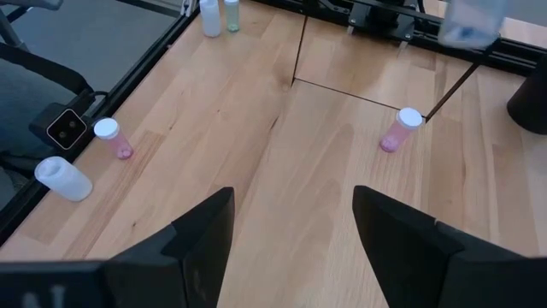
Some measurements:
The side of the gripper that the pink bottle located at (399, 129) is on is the right.
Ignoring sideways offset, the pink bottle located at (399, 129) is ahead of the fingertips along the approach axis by 21.5 cm.
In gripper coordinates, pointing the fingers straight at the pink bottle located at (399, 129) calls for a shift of 13.6 cm to the right and 3.2 cm down.
